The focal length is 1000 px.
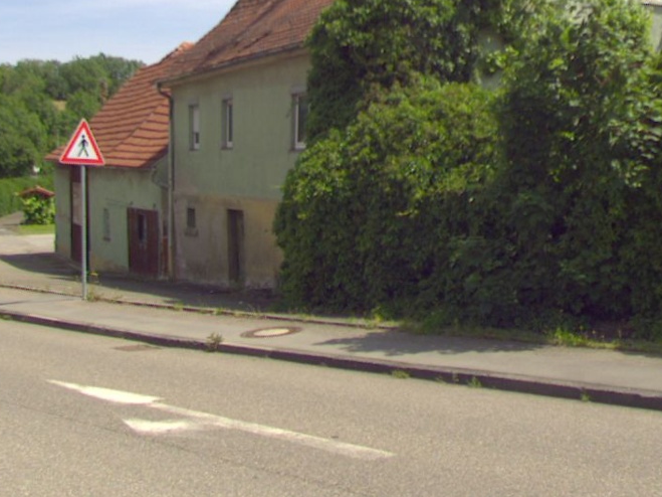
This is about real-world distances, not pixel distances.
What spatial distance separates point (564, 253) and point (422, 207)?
2.69 metres

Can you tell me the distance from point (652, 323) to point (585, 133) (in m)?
2.08

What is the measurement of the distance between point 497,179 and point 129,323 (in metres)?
5.81

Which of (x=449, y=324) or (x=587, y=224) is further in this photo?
(x=449, y=324)

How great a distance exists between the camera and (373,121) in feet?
46.5

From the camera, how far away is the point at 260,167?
2060cm

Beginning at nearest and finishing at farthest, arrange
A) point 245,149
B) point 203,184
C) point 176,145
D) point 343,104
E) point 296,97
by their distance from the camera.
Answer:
point 343,104 < point 296,97 < point 245,149 < point 203,184 < point 176,145

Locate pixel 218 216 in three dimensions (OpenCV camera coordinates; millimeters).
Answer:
(-2529, -704, 22721)

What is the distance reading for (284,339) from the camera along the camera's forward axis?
11985mm

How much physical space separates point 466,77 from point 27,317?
7928 mm

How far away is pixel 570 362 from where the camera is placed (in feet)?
30.8

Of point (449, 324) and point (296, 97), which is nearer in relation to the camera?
point (449, 324)

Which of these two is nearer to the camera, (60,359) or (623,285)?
(623,285)

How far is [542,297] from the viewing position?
450 inches

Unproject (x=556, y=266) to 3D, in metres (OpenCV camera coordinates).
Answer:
(2.50, 0.18, 11.05)

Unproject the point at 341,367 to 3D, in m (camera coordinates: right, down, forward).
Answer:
(0.11, 1.18, 10.36)

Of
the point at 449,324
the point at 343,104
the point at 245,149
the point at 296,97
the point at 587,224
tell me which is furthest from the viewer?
the point at 245,149

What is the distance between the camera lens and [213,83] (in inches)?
909

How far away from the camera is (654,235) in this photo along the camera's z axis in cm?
1036

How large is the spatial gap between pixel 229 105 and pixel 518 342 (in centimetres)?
1328

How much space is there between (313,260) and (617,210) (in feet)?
16.0

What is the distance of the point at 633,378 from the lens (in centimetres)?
852

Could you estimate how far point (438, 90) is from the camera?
15.1 m
